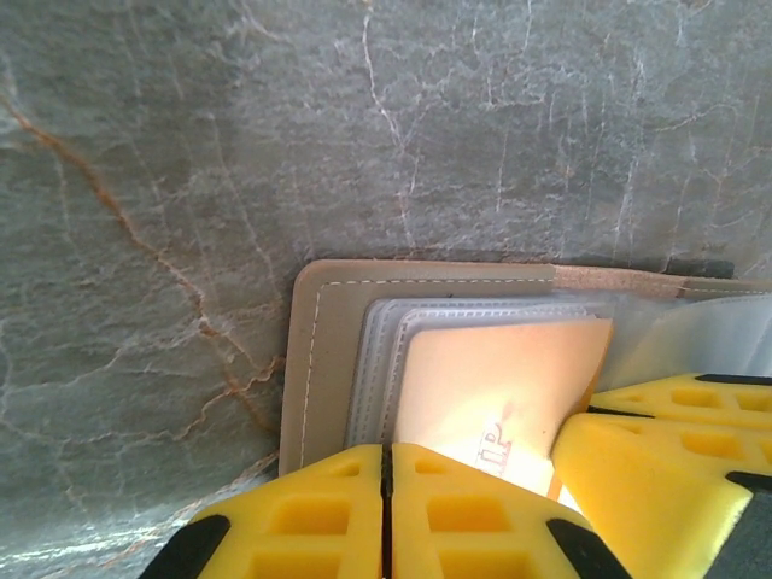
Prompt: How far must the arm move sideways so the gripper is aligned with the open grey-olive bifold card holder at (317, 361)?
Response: 1.2 cm left to line up with the open grey-olive bifold card holder at (317, 361).

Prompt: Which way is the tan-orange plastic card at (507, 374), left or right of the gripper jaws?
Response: right

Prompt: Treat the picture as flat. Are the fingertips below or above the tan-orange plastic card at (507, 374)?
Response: In the picture, the fingertips are below the tan-orange plastic card at (507, 374).

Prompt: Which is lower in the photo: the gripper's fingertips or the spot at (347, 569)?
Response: The spot at (347, 569) is lower in the photo.

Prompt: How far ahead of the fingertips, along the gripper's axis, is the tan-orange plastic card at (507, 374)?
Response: Close to 1.3 cm.

